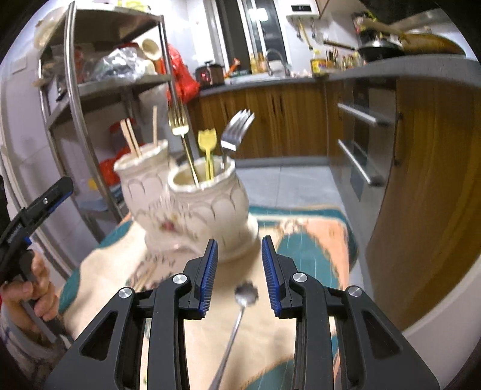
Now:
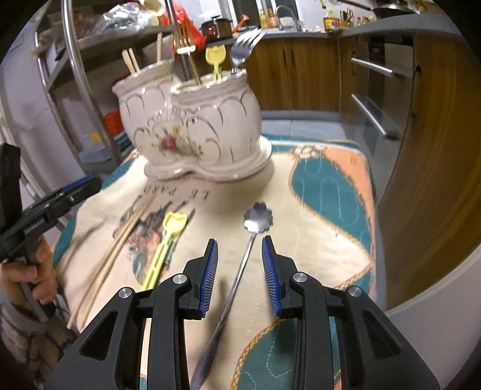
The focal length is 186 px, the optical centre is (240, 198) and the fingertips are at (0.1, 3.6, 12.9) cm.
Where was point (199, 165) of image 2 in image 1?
[195, 245]
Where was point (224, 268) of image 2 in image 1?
[219, 334]
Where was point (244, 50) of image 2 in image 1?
[234, 137]
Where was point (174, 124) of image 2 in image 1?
[173, 212]
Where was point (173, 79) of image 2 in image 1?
[169, 164]
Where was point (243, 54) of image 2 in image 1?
[233, 141]
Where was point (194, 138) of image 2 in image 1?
[190, 227]
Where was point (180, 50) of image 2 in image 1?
[175, 131]
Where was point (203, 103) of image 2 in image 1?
[198, 200]
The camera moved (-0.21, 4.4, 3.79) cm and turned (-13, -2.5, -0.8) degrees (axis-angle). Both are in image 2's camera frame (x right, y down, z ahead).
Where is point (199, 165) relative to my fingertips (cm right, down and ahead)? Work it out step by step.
Same point in image 1: (195, 245)
Lens distortion: too large to triangulate
Depth by eye ~ 20.7 cm
Right of the camera ~ -4.7 cm
Down from the camera ~ -3.8 cm
From the fingertips = (right, down, depth) - fingertips = (-4.7, -3.8, 20.7) - (0.1, 3.6, 12.9) = (-4.8, -7.4, 7.8) cm
Between the fingers? no
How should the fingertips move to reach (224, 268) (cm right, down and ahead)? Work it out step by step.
Same point in image 1: (219, 334)
Lens distortion: too large to triangulate
Depth by eye ~ 14.4 cm
Right of the camera ~ -1.4 cm
Down from the camera ~ 5.8 cm
From the fingertips = (right, down, depth) - fingertips = (-1.4, 5.8, 14.4) - (0.1, 3.6, 12.9) = (-1.5, 2.2, 1.5) cm
Between the fingers? no
